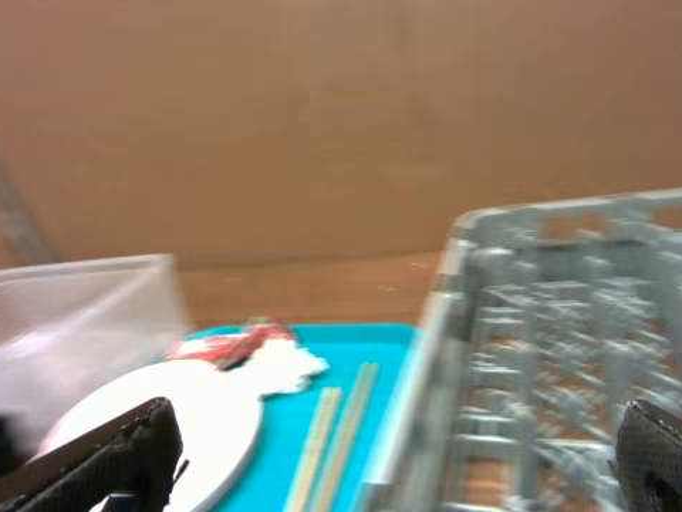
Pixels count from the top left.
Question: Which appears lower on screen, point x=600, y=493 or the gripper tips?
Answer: point x=600, y=493

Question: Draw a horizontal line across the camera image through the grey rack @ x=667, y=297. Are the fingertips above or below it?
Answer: below

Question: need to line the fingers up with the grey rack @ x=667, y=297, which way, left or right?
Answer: right

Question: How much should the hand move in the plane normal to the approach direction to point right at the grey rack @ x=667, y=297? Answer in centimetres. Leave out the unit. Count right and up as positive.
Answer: 23.0, -12.6

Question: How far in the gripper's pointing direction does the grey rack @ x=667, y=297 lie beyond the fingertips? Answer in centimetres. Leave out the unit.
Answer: 27.2

